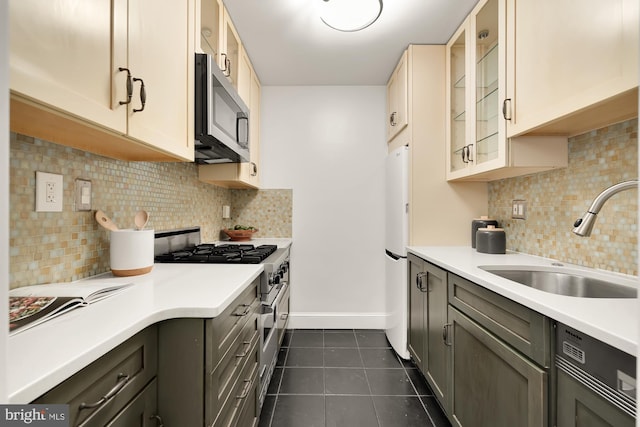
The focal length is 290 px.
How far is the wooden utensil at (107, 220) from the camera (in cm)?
117.5
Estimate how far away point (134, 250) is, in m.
1.153
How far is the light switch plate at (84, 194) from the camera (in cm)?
111.2
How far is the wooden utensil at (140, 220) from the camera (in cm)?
138.2
